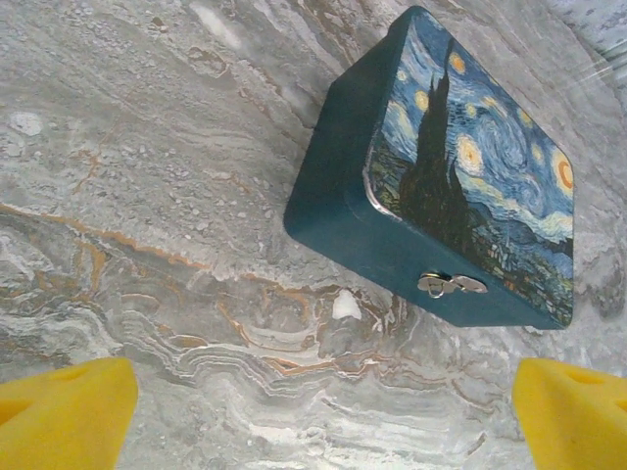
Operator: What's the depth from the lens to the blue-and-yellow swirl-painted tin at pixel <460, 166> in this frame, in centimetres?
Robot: Estimated at 19.6 cm.
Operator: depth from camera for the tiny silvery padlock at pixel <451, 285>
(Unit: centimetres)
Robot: It's 20.5 cm away.
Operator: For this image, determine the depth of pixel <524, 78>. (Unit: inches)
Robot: Roughly 17.2 in from the viewpoint.
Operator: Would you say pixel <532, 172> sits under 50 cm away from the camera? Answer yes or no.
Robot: yes
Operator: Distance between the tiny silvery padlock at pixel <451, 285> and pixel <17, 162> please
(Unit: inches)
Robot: Roughly 8.2 in.
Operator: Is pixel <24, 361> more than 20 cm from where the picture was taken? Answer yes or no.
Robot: no
